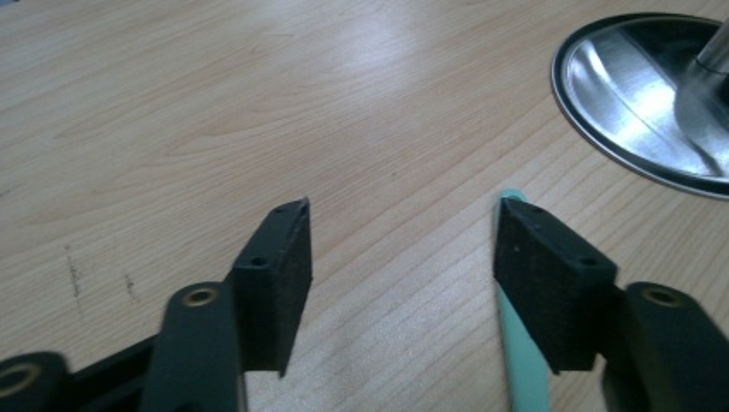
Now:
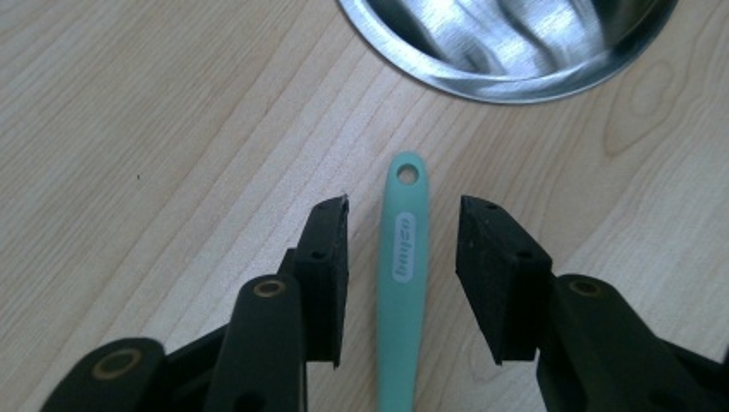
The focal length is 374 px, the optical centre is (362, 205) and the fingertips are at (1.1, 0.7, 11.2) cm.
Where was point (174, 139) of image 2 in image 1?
[426, 158]
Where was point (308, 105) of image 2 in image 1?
[533, 160]
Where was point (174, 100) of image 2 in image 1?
[432, 136]
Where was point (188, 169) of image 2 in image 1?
[432, 178]
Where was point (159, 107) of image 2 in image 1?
[420, 137]
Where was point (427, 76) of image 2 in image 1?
[628, 162]
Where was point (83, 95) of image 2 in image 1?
[370, 119]
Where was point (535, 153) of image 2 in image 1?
out of view
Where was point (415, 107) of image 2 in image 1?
[620, 180]
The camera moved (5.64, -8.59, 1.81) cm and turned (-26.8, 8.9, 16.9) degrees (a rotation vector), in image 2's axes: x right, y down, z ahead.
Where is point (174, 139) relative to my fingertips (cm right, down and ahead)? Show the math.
Same point in image 1: (426, 158)
Lens distortion: small
With the camera's turn undone = (426, 158) rotated by (26.8, -8.9, -16.9) degrees = (325, -55)
Shift in y = -55 − 139 = -194 px
Pixels from centre = -55 − 205 = -260 px
Depth = (focal length × move down − pixels from centre × move ahead) / shift = (374 × (-8.59) − (-260) × 1.81) / (-194) = (-3212.66 − (-470.6)) / (-194) = -2742.06 / (-194) = 14.1 cm
Right of the camera = (x − centre x) × depth / focal length = (174 − 362) × 14.1 / 374 = -7.1 cm
Down from the camera = (y − centre y) × depth / focal length = (139 − 205) × 14.1 / 374 = -2.5 cm
Offset = (right, down, depth) − fingertips = (-7.1, -2.5, 14.1) − (1.1, 0.7, 11.2) = (-8.2, -3.2, 2.9) cm
Would the fingertips close on that exact spot? no
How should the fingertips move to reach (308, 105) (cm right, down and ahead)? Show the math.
Same point in image 1: (533, 160)
Lens distortion: small
With the camera's turn undone = (533, 160) rotated by (26.8, -8.9, -16.9) degrees = (444, -84)
Shift in y = -84 − 105 = -189 px
Pixels from centre = -84 − 205 = -289 px
Depth = (focal length × move down − pixels from centre × move ahead) / shift = (374 × (-8.59) − (-289) × 1.81) / (-189) = (-3212.66 − (-523.09)) / (-189) = -2689.57 / (-189) = 14.2 cm
Right of the camera = (x − centre x) × depth / focal length = (308 − 362) × 14.2 / 374 = -2.1 cm
Down from the camera = (y − centre y) × depth / focal length = (105 − 205) × 14.2 / 374 = -3.8 cm
Offset = (right, down, depth) − fingertips = (-2.1, -3.8, 14.2) − (1.1, 0.7, 11.2) = (-3.2, -4.5, 3.0) cm
Would the fingertips close on that exact spot? no
